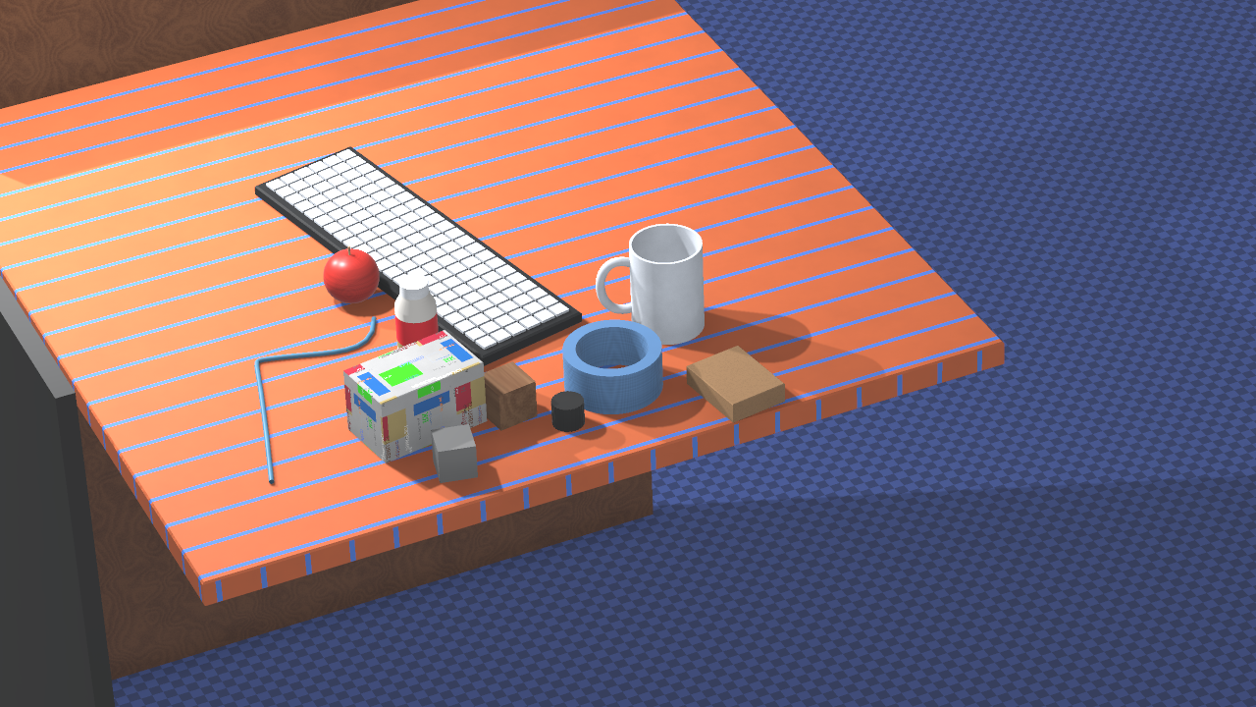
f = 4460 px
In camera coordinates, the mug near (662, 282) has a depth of 4.65 m.
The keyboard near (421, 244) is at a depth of 4.84 m.
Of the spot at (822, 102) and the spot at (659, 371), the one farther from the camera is the spot at (822, 102).
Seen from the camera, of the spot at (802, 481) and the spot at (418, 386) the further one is the spot at (802, 481).
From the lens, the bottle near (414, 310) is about 4.64 m away.
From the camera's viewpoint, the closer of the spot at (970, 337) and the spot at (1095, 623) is the spot at (970, 337).
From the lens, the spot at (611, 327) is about 4.64 m away.
